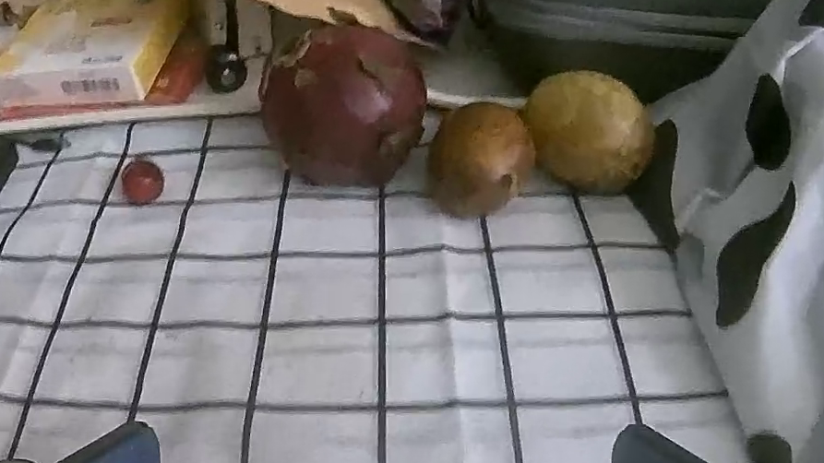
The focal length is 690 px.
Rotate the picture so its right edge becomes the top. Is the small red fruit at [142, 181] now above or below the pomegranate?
below
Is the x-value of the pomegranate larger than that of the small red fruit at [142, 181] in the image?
yes
